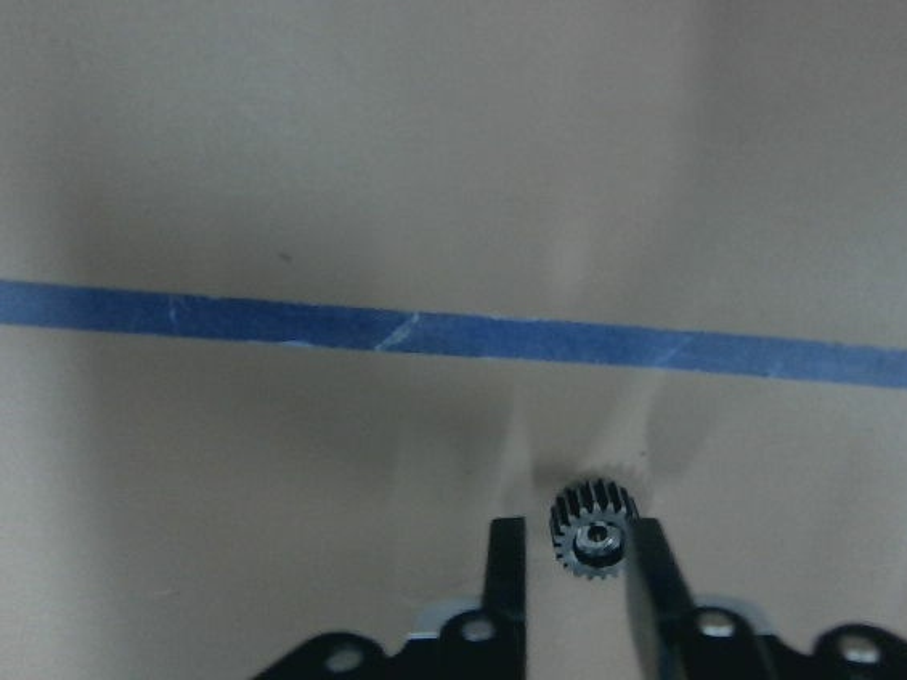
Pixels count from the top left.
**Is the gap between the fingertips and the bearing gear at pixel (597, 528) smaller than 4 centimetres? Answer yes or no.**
Yes

